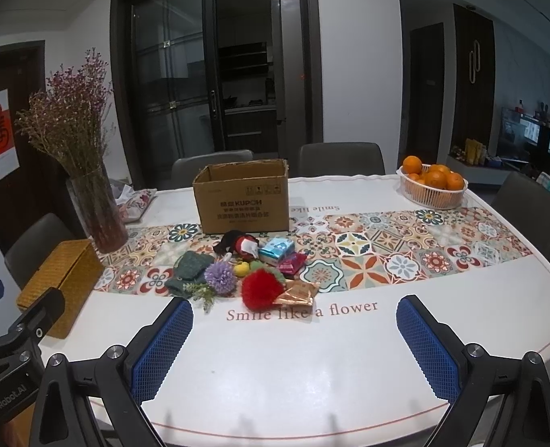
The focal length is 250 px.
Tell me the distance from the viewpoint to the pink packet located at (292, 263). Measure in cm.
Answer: about 49.1 cm
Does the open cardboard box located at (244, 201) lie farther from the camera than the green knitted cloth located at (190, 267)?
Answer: yes
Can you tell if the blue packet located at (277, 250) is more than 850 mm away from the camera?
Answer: no
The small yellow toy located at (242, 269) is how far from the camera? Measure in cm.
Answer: about 49.5 cm
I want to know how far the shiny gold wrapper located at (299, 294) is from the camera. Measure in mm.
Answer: about 414 mm
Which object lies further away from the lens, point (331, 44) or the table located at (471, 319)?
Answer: point (331, 44)
